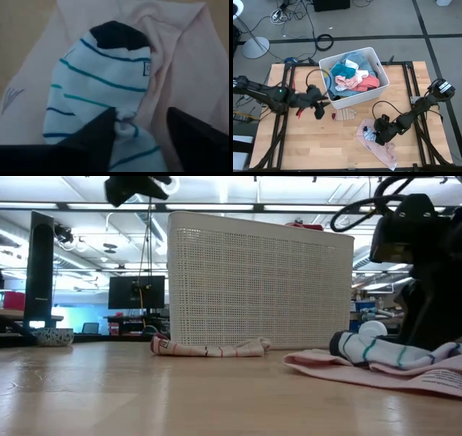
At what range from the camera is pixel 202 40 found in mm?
115

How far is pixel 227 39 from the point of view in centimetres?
11.2

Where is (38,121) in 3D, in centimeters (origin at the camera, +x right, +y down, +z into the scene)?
(-5.5, 2.6, 11.6)

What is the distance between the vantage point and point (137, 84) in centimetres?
10.2

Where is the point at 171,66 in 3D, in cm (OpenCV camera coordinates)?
(4.4, -1.5, 11.5)

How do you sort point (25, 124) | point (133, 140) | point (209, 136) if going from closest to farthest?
1. point (209, 136)
2. point (133, 140)
3. point (25, 124)

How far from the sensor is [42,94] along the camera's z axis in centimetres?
12.4

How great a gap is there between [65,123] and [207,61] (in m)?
0.11

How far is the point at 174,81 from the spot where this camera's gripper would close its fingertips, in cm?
3.4

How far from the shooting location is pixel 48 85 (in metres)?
0.13

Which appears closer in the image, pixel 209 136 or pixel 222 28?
pixel 209 136

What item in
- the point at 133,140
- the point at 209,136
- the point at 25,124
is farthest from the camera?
the point at 25,124

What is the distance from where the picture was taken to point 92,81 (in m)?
0.10

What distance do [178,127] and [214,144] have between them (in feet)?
0.10

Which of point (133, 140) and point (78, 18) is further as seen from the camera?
point (78, 18)

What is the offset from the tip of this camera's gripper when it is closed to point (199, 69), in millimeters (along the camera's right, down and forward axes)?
(44, -31, 3)

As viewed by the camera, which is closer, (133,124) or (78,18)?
(133,124)

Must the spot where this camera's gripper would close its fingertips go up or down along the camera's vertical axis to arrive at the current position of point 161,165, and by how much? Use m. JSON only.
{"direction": "down", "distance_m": 0.030}

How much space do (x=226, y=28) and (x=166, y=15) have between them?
0.159ft

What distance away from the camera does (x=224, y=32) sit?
0.375 feet

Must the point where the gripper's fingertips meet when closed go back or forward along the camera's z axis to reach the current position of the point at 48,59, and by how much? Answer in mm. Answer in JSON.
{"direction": "forward", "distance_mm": 32}

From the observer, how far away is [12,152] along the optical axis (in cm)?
3.8

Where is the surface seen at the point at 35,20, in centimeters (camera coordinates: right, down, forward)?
(-7.7, -6.4, 15.8)

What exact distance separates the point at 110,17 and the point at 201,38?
74mm

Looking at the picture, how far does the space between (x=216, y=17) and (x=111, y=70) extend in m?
0.10

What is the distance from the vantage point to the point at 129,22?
126 millimetres

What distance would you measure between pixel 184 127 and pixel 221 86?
54 millimetres
